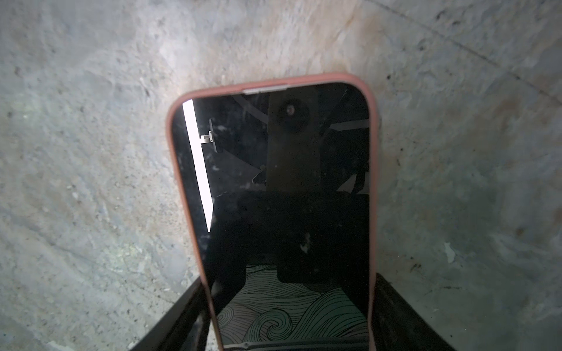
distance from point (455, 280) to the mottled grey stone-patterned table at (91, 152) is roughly 18 centimeters
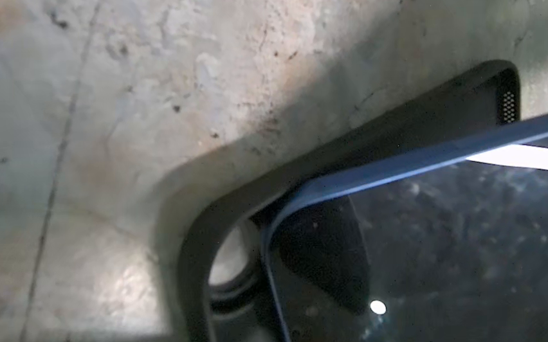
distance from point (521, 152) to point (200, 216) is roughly 7 centimeters
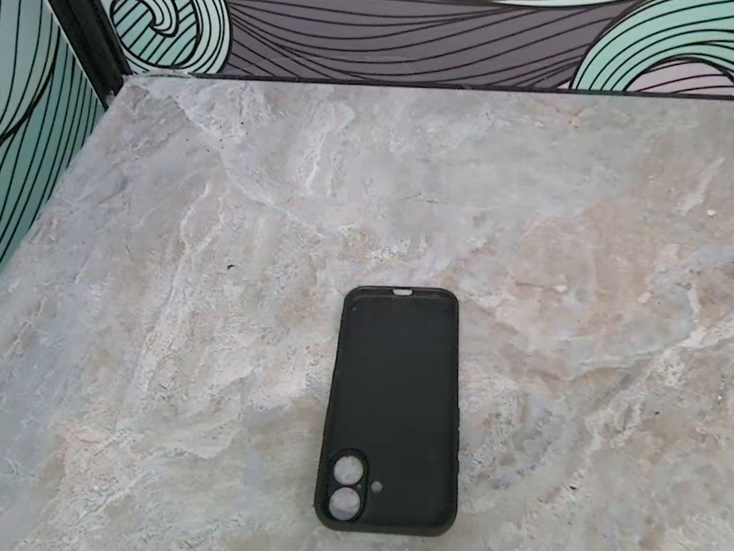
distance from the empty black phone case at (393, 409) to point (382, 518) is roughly 6 centimeters
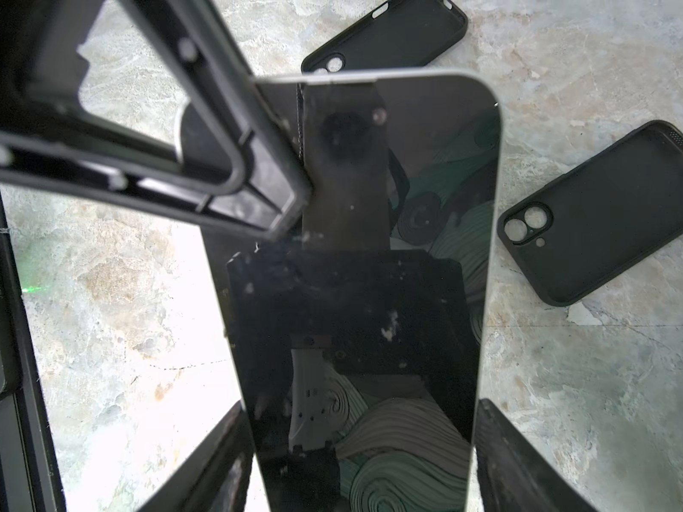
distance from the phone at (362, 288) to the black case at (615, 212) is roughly 23 centimeters
